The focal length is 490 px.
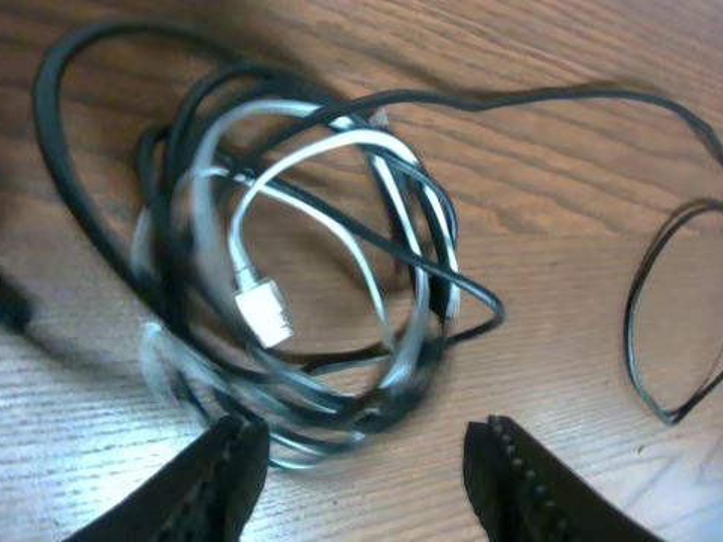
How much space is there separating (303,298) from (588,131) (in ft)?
0.628

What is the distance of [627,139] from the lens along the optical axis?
0.294 m

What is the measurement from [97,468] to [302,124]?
0.144 metres

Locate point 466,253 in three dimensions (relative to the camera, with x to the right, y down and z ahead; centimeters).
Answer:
(5.2, -0.9, 24.2)

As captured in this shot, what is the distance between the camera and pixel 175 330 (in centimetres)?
17.5

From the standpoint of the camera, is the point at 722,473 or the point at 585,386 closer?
the point at 585,386

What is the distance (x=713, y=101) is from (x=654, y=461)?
27.2 cm

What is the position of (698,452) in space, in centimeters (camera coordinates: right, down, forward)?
(29.1, 15.7, 41.5)

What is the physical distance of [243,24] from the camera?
17.2 centimetres

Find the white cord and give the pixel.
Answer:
(259, 307)

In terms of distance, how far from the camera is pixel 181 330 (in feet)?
0.577

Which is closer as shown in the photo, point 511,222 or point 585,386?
point 511,222

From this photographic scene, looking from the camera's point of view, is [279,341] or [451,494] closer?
[279,341]

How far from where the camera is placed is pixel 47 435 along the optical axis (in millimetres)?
160

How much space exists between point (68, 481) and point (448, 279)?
0.167m

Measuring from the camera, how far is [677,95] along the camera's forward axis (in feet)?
1.030

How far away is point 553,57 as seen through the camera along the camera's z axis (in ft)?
0.823

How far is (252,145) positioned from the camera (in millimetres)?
179
